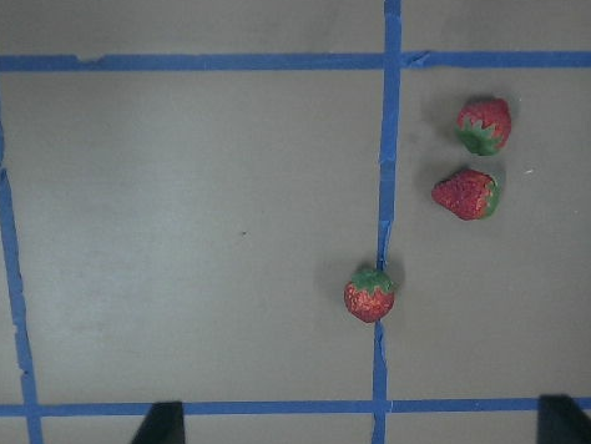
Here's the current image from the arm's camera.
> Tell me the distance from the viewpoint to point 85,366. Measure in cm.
40.3 cm.
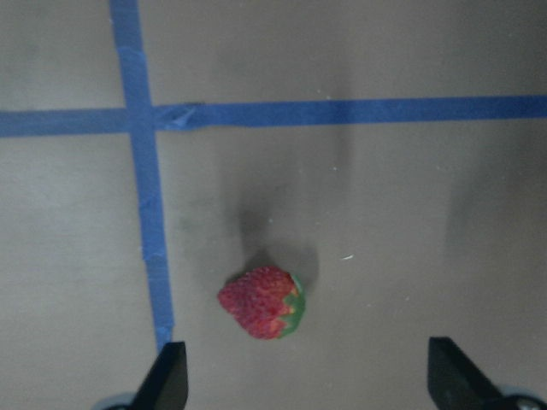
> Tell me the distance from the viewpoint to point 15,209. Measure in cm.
16.5 cm.
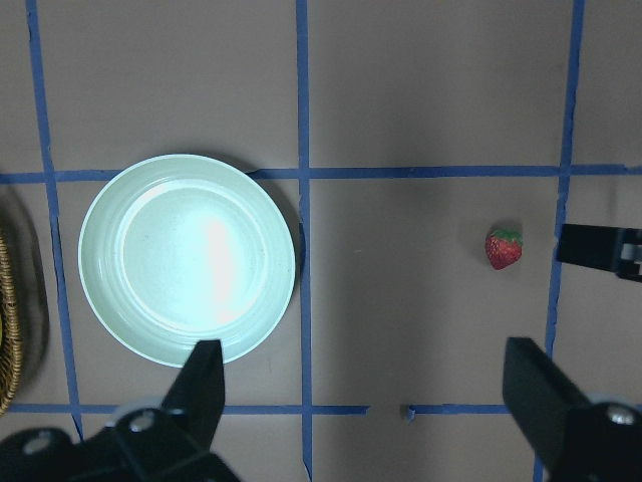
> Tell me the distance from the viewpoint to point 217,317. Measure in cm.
45.0 cm.
